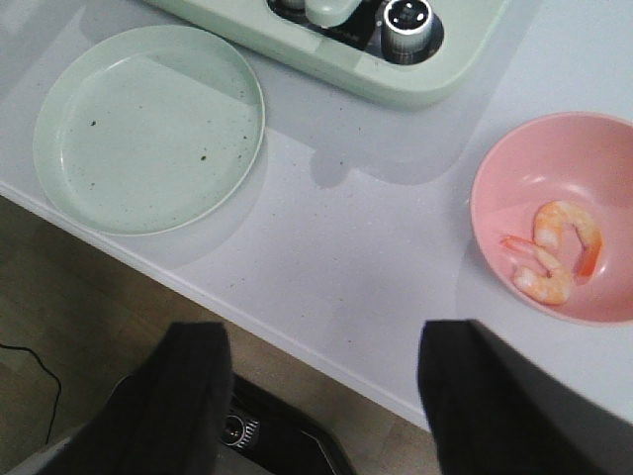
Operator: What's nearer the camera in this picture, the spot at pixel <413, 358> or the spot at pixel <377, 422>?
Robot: the spot at pixel <413, 358>
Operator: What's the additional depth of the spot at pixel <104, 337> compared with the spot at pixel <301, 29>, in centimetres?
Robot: 80.4 centimetres
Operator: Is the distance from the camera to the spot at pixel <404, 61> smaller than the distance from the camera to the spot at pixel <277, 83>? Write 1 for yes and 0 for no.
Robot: 1
